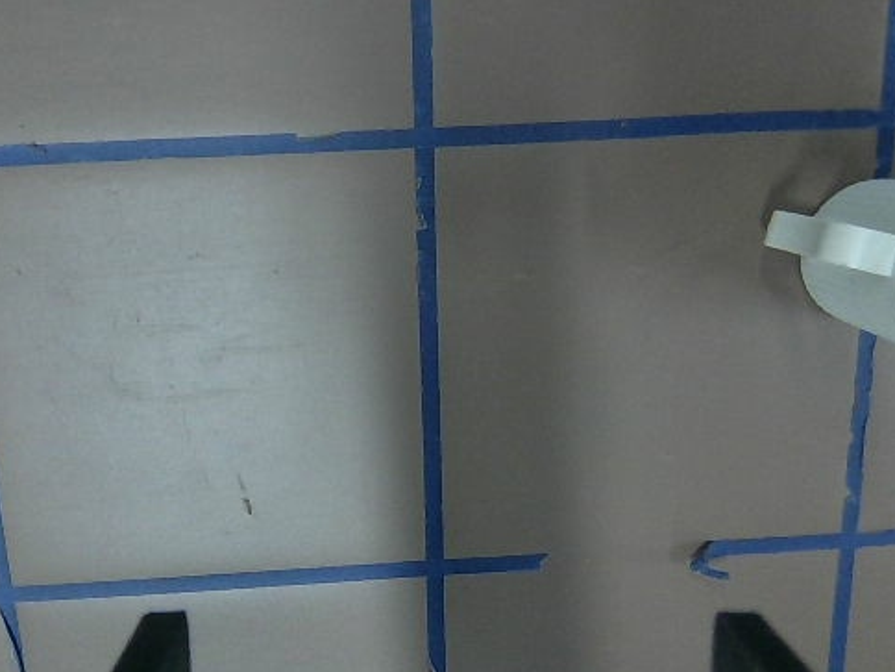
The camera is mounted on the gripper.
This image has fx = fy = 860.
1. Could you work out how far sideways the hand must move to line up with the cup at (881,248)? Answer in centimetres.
20.6 to the right
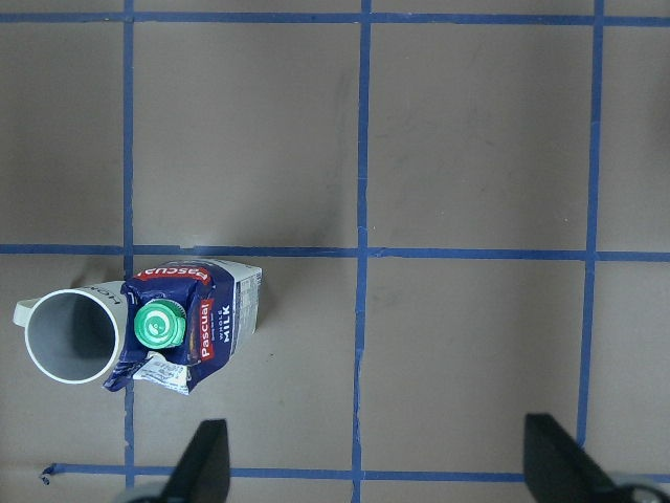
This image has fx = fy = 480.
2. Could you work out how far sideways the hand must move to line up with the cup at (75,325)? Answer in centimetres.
27.6 to the left
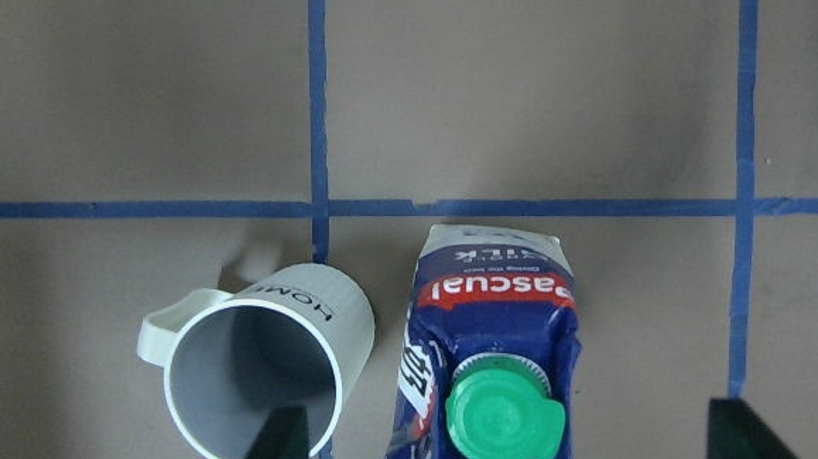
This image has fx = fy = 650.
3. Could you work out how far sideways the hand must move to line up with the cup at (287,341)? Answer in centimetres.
11.3 to the left
